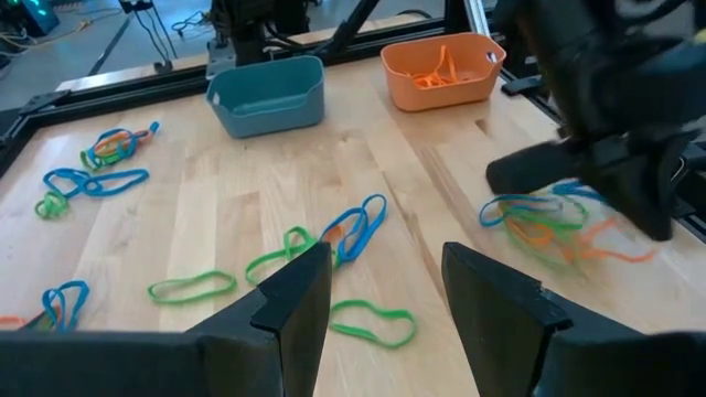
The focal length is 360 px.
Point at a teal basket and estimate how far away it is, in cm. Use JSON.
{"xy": [266, 95], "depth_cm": 53.2}
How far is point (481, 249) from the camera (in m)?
0.32
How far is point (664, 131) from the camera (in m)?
0.23
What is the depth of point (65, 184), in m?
0.45
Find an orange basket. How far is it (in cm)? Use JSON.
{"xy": [442, 70], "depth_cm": 53.2}
